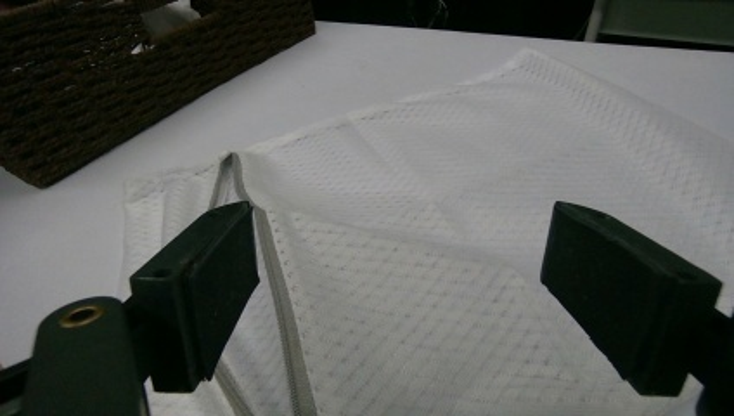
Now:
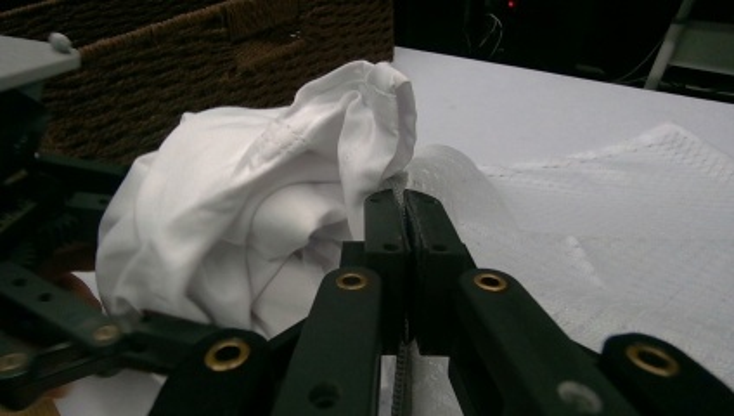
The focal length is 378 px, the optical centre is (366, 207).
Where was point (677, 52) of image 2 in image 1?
[605, 22]
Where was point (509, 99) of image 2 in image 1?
[415, 55]
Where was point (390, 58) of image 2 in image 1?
[312, 30]
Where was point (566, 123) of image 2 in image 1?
[461, 70]
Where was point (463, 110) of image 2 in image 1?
[373, 68]
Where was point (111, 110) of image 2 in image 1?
[22, 80]
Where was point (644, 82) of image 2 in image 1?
hidden
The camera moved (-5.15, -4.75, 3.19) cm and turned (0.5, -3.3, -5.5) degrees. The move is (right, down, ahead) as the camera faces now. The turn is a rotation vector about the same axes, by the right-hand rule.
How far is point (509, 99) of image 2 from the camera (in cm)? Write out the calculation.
In image 1: (415, 55)
Lens distortion: small
With the camera's turn undone = (415, 55) rotated by (-0.5, 3.3, 5.5) degrees = (451, 64)
Shift in x = 451 - 509 = -58 px
Pixels from centre = 451 - 366 = 85 px
Depth = (focal length · move right - pixels from centre · move ahead) / shift = (378 · (-5.15) - 85 · 3.19) / (-58) = (-1946.7 - 271.15) / (-58) = -2217.85 / (-58) = 38.2 cm
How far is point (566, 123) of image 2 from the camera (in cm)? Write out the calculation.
In image 1: (461, 70)
Lens distortion: small
With the camera's turn undone = (461, 70) rotated by (-0.5, 3.3, 5.5) degrees = (497, 82)
Shift in x = 497 - 566 = -69 px
Pixels from centre = 497 - 366 = 131 px
Depth = (focal length · move right - pixels from centre · move ahead) / shift = (378 · (-5.15) - 131 · 3.19) / (-69) = (-1946.7 - 417.89) / (-69) = -2364.59 / (-69) = 34.3 cm
